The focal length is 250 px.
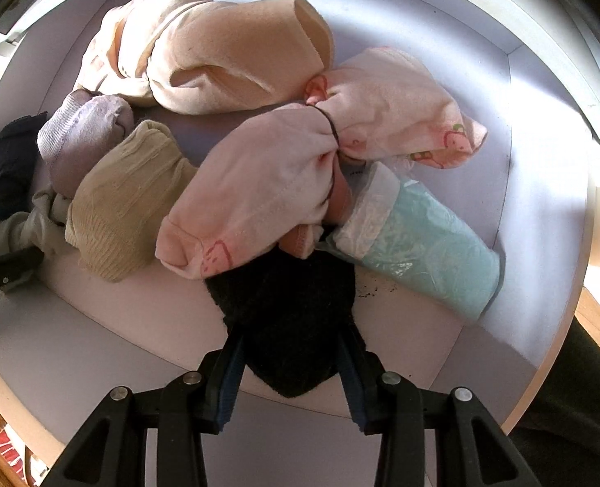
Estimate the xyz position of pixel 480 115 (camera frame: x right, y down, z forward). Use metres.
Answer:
(0.179, -0.131, 0.178)

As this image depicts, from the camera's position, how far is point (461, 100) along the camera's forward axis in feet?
0.581

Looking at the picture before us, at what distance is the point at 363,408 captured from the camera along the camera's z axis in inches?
2.40

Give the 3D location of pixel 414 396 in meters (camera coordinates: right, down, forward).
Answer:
(0.035, 0.045, 0.060)

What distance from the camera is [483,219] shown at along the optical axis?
7.30 inches

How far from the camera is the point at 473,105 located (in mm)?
178

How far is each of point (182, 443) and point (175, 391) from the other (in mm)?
22

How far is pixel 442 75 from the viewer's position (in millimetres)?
176

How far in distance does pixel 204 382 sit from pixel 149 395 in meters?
0.021

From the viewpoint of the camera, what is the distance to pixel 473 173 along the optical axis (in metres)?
0.183

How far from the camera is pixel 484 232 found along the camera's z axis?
0.609 feet

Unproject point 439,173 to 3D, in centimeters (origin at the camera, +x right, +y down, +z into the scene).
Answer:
(11.7, -6.1, 18.1)

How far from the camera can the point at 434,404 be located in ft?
0.195

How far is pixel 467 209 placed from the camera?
0.608ft
